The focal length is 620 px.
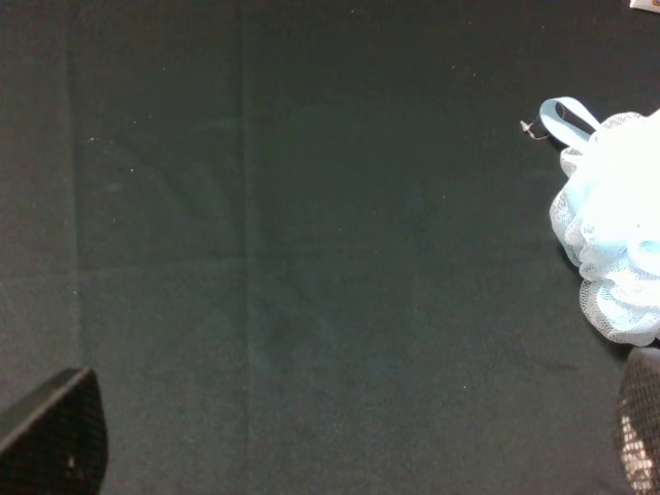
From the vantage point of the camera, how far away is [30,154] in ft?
1.399

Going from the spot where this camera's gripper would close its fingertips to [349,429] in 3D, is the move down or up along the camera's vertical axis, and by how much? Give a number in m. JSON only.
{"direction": "down", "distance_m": 0.067}

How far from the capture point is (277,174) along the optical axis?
422 millimetres

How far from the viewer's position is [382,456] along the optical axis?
0.334 m

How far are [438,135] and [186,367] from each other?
0.764 feet

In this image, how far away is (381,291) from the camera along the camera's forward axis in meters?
0.381

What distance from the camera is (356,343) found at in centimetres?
36.3

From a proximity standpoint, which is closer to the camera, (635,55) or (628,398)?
(628,398)

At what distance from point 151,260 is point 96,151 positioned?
0.098m

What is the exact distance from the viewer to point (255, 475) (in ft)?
1.074

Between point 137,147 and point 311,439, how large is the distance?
0.231 m

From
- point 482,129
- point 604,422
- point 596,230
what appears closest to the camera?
point 604,422

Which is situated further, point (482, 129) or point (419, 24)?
point (419, 24)

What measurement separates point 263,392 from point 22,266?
16.9cm

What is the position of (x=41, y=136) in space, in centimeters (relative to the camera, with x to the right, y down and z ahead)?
(-20.2, -7.9, 43.4)

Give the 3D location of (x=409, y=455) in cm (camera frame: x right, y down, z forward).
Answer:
(3.9, 10.9, 33.4)

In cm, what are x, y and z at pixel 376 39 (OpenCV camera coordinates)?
(3.2, -16.5, 49.0)

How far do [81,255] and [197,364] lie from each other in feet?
0.344

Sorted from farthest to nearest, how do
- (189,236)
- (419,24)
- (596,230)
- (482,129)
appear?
1. (419,24)
2. (482,129)
3. (189,236)
4. (596,230)

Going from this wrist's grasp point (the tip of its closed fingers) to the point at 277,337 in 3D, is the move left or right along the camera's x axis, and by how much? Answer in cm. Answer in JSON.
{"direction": "left", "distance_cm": 3.7}

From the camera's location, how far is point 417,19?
1.650ft

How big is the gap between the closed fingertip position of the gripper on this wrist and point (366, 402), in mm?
230

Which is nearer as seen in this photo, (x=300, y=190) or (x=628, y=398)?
(x=628, y=398)

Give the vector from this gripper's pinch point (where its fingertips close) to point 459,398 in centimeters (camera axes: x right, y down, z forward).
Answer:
(6.5, 5.2, 22.6)

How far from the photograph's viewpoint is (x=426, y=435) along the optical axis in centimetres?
34.0

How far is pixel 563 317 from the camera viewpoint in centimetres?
37.5

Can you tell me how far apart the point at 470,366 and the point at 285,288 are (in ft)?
0.388
